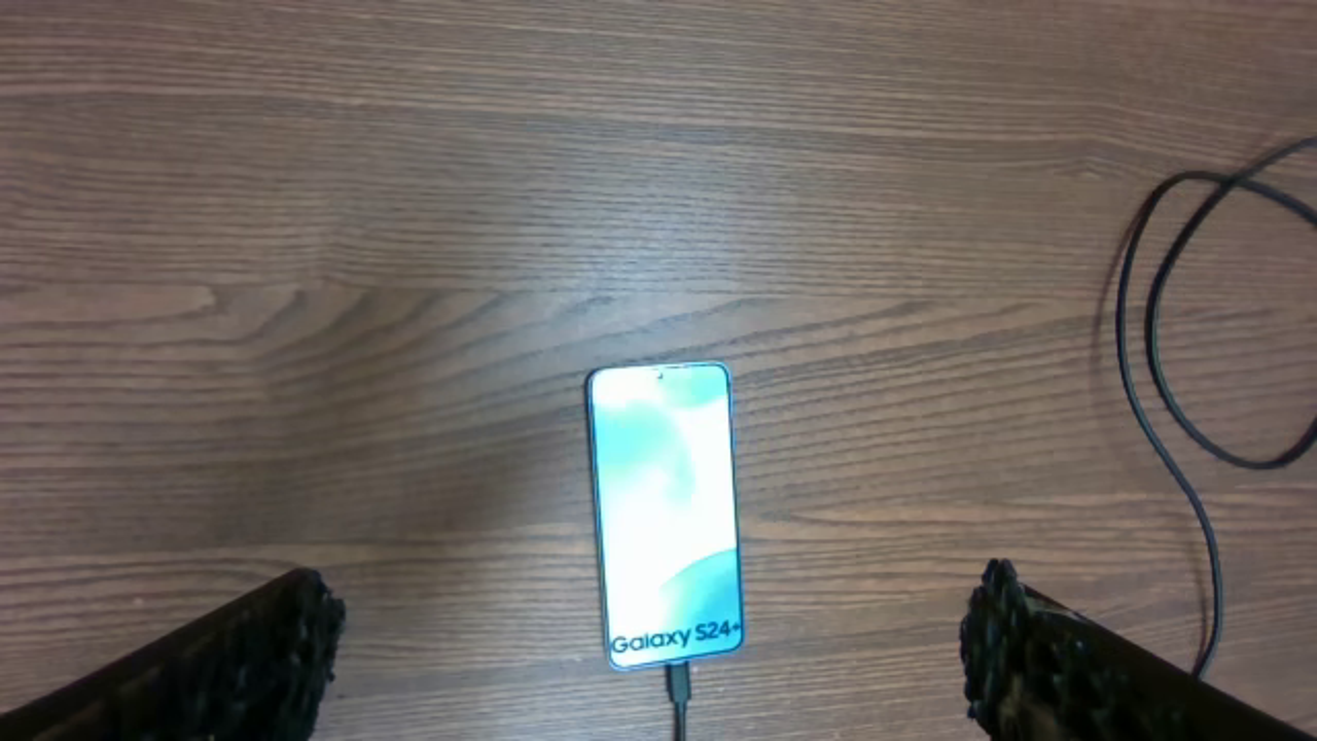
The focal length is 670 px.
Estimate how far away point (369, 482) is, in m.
0.33
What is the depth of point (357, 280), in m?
0.32
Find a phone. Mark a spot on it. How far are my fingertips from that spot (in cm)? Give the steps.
Where the fingertips would meet: pixel (653, 608), depth ≈ 9.5 cm
Phone: pixel (661, 404), depth ≈ 34.8 cm
Ahead = object depth − fingertip depth = 34.8 − 9.5 = 25.3 cm
Right of the fingertips ≈ 0.2 cm
Down from the fingertips ≈ -1.7 cm
Straight-line distance = √(ahead² + right² + down²) = √(25.3² + 0.2² + (-1.7)²) = 25.4 cm
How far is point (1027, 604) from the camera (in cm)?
8.5
